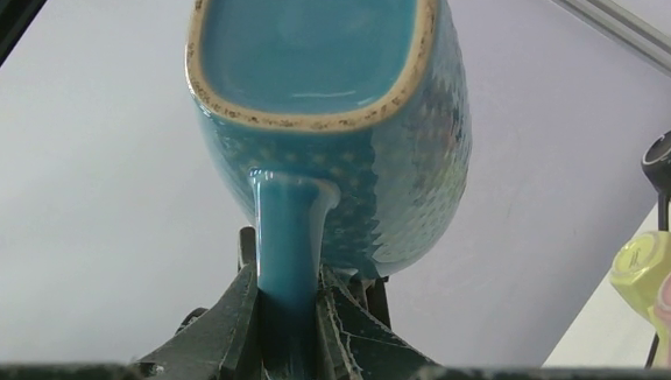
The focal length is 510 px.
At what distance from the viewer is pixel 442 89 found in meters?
0.109

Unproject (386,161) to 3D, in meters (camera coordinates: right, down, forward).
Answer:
(0.011, -0.006, 0.109)

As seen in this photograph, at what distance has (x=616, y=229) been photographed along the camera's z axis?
0.779 meters

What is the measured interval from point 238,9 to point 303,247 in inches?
2.03

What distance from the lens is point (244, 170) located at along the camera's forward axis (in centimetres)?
10.9

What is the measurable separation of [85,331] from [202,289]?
0.194 m

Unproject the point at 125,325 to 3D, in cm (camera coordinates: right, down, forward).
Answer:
(-32.3, 20.9, 73.7)

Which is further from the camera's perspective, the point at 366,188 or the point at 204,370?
the point at 366,188

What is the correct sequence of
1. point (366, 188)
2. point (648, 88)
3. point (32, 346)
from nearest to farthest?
point (366, 188), point (32, 346), point (648, 88)

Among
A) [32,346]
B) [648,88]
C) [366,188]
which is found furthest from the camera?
[648,88]

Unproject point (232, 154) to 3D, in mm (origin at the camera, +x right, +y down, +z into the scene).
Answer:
(-22, -7, 105)

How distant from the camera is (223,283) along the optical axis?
2.450 feet

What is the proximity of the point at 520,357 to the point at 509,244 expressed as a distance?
0.169 m

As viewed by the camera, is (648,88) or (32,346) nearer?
(32,346)

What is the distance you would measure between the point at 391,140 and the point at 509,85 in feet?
2.435

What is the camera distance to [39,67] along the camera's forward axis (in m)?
0.759

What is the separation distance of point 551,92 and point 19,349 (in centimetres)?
90.6

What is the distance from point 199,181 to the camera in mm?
757

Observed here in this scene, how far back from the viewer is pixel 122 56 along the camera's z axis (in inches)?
30.14

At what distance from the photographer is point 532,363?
0.758 m

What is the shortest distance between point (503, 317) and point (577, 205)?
19.9 cm

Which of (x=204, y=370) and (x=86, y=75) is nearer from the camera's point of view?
(x=204, y=370)

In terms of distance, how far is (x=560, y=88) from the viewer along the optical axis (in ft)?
2.593
